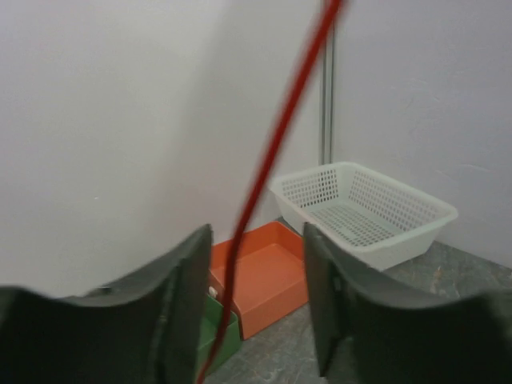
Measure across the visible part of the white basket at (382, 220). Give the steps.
Actual size ~ 35.6 cm
Edge pixels: (283, 176), (430, 244)
Size in the image = sqrt((430 - 283)**2 + (244 - 176)**2) = 162 px
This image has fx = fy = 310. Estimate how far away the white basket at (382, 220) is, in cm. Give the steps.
Distance = focal length * actual size / size in the image = 310 * 35.6 / 162 = 68.1 cm
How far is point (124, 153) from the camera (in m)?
0.534
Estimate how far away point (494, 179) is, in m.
0.597
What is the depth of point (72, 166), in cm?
48.8
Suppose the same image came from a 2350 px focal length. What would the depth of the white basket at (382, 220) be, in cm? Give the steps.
Distance = focal length * actual size / size in the image = 2350 * 35.6 / 162 = 516.4 cm
